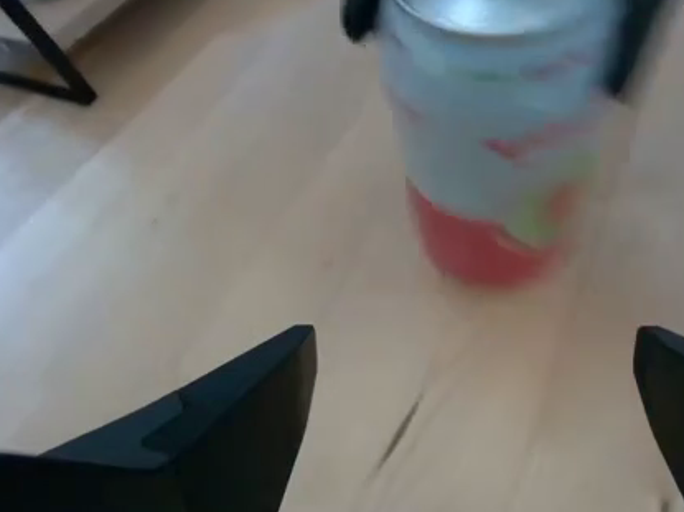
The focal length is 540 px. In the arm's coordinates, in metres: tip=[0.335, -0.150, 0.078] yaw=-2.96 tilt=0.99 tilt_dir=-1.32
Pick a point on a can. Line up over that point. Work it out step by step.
Can: at (493, 17)
Where the gripper would land: (480, 464)
Offset right in the image ≈ 0.009 m
Offset up in the image ≈ 0.064 m
Image right, in the arm's axes = (cos(yaw), sin(yaw)) = (cos(-2.96), sin(-2.96)) = (-0.984, -0.181)
Image up, in the arm's axes = (-sin(yaw), cos(yaw)) = (0.181, -0.984)
Move = offset right × image right + offset up × image up = 0.009 × (-0.984, -0.181) + 0.064 × (0.181, -0.984) = (0.003, -0.065) m
Goal = tip + move = (0.335, -0.150) + (0.003, -0.065) = (0.338, -0.215) m
Distance to move = √(0.003² + (-0.065)²) = 0.065 m
Lined up before the move (within 0.02 m)? 0.065 ≥ 0.02, so no
